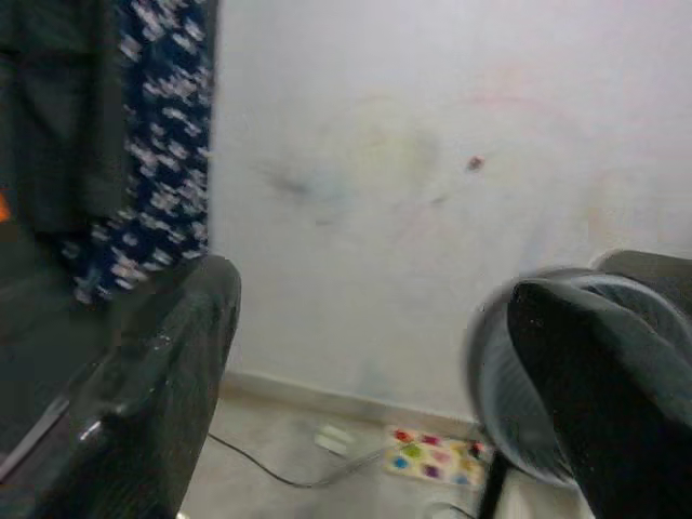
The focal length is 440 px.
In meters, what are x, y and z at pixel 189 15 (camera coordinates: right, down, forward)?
(-0.316, -0.477, 0.852)

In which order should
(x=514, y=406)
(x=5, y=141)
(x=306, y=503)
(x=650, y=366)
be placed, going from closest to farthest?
(x=650, y=366) < (x=514, y=406) < (x=5, y=141) < (x=306, y=503)

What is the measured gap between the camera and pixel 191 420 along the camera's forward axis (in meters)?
0.072

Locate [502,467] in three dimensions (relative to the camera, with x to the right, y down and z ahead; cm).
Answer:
(22.0, 30.4, 63.5)

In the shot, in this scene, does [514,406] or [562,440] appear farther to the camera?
[514,406]

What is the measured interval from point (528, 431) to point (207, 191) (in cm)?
82.3

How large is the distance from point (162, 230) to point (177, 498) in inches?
37.38

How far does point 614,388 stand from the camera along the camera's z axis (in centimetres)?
6.6

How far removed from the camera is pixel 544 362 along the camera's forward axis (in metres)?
0.088

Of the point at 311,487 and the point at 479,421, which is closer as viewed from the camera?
the point at 479,421

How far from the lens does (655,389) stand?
60mm

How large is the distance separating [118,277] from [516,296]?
84.7cm

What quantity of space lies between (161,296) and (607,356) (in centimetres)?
7.3

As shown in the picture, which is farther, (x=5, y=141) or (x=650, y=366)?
(x=5, y=141)

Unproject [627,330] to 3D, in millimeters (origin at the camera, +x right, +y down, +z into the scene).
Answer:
(45, 12, 70)

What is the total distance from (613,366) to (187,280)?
0.234 feet

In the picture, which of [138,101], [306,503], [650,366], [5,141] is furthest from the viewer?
[306,503]

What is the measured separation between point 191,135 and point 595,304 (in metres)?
0.970

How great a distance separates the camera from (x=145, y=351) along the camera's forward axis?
0.062 metres

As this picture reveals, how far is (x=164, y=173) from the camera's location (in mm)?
904

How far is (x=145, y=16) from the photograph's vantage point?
30.10 inches

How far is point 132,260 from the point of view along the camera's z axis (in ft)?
2.740

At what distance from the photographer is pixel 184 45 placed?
0.859 meters
